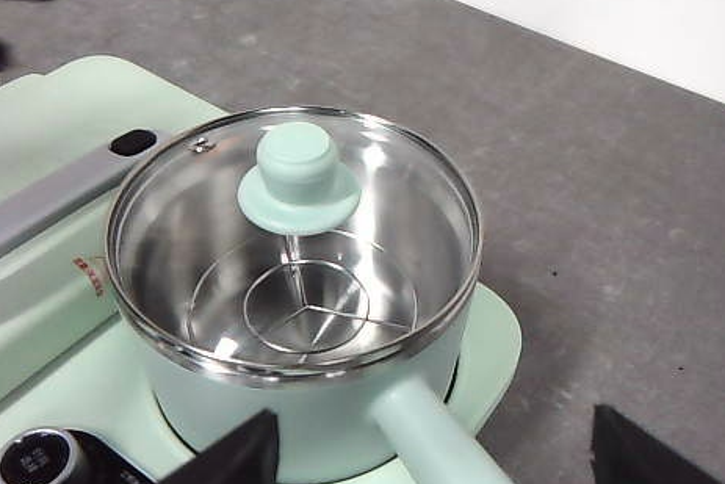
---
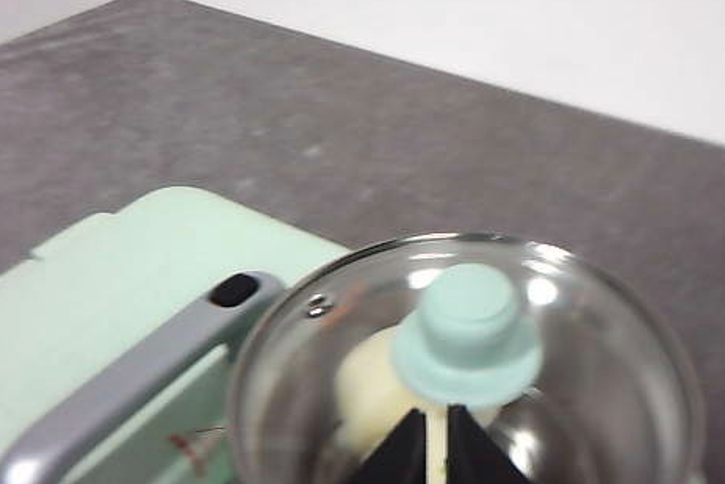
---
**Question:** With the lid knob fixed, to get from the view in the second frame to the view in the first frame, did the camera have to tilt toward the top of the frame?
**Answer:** No.

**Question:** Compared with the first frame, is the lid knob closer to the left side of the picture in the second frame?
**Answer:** No.

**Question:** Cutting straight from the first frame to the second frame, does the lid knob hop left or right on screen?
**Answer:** Right.

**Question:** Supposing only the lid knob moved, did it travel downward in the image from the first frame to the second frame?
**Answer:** Yes.

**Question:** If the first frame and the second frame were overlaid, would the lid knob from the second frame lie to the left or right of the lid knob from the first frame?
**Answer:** Right.

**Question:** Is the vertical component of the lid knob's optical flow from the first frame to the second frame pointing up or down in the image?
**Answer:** Down.

